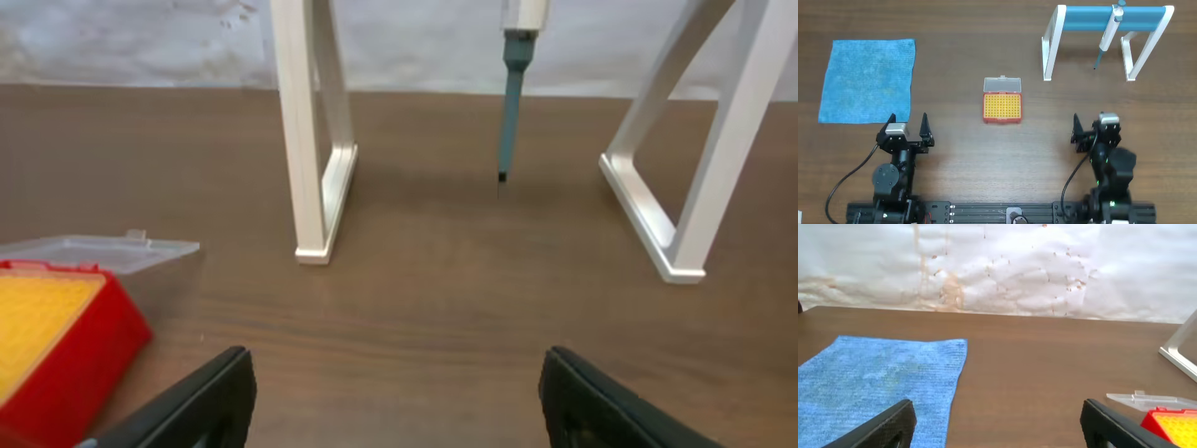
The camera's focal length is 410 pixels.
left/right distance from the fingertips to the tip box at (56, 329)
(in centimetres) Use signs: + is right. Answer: -18.5
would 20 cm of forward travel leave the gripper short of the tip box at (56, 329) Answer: No
